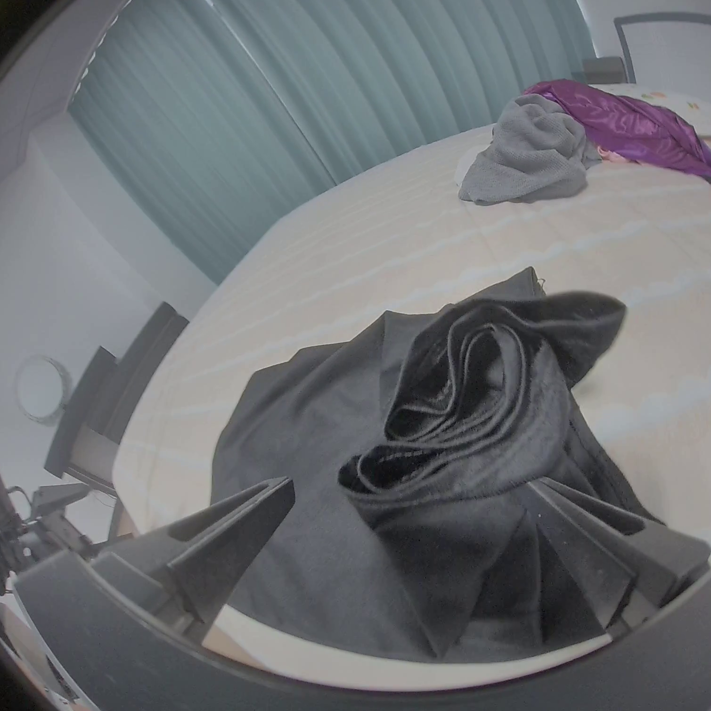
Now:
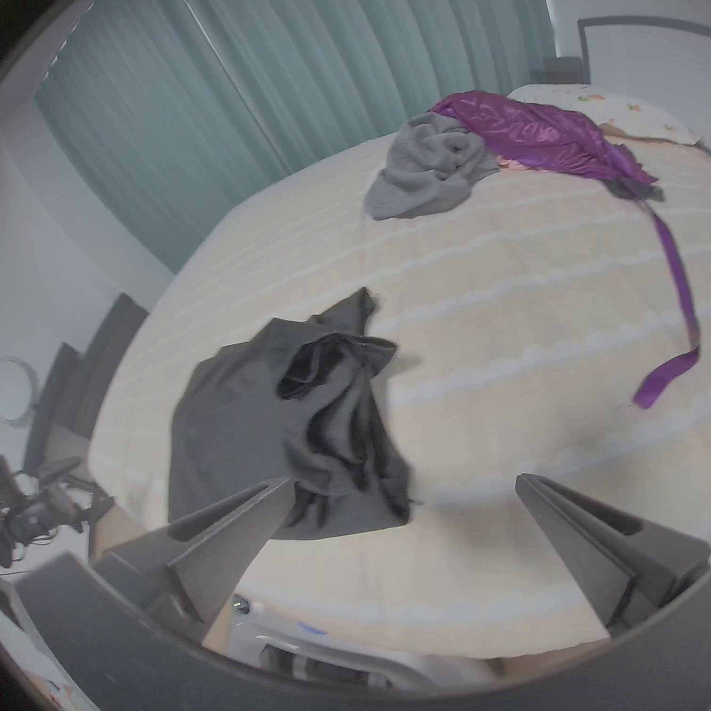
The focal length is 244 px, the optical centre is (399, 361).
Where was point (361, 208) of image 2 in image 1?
[455, 195]
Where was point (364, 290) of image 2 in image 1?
[532, 270]
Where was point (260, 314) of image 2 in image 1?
[344, 311]
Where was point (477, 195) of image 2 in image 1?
[595, 183]
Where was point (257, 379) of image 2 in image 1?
[367, 400]
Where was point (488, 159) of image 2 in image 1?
[590, 148]
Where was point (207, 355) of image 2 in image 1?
[273, 361]
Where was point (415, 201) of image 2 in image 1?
[539, 181]
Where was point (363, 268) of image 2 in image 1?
[493, 254]
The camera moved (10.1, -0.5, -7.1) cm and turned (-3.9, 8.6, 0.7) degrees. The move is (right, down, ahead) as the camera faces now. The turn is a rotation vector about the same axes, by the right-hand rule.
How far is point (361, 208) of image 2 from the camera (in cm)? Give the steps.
Match in image 1: (455, 195)
Lens distortion: too large to triangulate
Depth by eye ≈ 40.0 cm
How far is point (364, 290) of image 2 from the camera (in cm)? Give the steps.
Match in image 1: (532, 270)
Lens distortion: too large to triangulate
Depth by eye ≈ 23.1 cm
